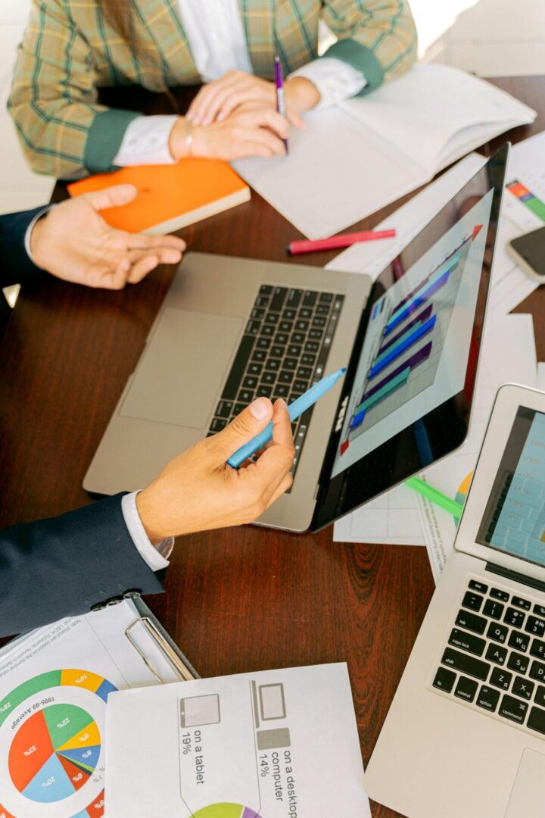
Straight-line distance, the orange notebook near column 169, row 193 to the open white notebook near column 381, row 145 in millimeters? approx. 246 millimeters
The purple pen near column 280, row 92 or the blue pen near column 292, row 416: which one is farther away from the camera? the purple pen
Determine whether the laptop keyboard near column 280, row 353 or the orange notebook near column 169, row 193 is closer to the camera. the laptop keyboard
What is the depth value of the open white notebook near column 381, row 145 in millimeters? approx. 1129 millimeters
